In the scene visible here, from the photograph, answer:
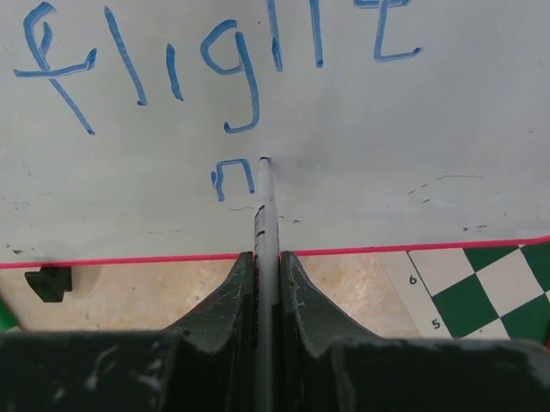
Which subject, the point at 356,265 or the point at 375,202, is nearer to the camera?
the point at 375,202

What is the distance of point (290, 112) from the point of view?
0.17 metres

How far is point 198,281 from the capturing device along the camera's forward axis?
0.893ft

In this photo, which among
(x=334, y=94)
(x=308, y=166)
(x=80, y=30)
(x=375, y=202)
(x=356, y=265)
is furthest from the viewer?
(x=356, y=265)

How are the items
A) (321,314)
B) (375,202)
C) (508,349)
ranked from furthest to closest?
(375,202) → (321,314) → (508,349)

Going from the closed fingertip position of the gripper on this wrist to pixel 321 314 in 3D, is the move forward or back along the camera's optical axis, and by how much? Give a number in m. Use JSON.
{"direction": "back", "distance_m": 0.067}

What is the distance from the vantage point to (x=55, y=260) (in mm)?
240

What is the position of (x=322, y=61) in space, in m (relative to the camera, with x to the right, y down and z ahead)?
(0.019, -0.058, 0.149)

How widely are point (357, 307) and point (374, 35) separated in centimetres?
19.1

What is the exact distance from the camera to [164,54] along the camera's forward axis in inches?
5.68

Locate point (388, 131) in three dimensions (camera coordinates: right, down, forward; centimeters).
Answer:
(5.4, -3.5, 17.7)

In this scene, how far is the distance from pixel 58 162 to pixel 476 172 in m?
0.21

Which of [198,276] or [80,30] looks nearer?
[80,30]

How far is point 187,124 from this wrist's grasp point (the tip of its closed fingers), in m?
0.07

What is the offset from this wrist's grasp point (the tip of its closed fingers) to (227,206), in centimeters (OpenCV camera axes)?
(-2.5, -2.1, 6.1)

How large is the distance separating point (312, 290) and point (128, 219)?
0.15 metres

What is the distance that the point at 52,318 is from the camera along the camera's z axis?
0.28 meters

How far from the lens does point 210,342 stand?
0.202 feet

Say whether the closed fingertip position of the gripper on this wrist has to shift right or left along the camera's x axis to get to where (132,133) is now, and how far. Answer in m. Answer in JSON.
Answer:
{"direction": "left", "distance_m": 0.063}

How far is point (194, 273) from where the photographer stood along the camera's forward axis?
272mm

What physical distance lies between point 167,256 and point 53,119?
110mm

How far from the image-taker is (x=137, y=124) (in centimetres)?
16.7

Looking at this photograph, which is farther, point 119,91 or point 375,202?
point 375,202

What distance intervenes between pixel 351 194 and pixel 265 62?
91 mm

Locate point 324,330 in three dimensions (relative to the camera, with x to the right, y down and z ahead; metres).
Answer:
(0.010, 0.024, 0.072)

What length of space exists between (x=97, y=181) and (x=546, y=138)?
22.7 cm

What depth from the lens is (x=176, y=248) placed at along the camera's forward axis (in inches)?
9.31
